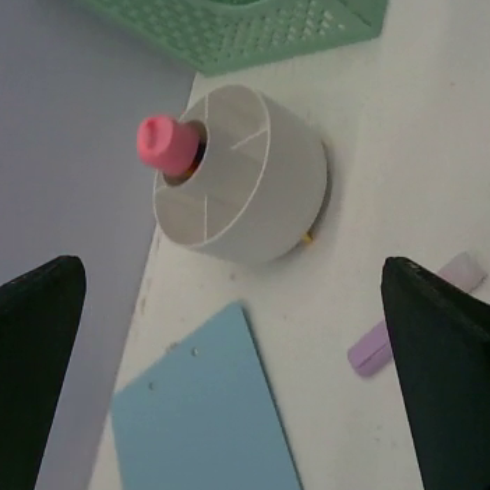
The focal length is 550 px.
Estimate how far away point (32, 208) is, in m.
0.57
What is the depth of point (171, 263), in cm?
61.8
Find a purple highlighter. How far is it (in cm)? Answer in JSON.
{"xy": [370, 353], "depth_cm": 38.9}
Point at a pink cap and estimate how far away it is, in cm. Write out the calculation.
Pixel: (166, 141)
Edge pixels: (138, 132), (195, 157)
Size in pixels = √((195 − 138)² + (157 − 132)²) = 62 px
Real size ≈ 4.7 cm
Depth = focal length × real size ÷ size in pixels = 550 × 4.7 ÷ 62 = 41.7 cm
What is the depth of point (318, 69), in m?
0.54
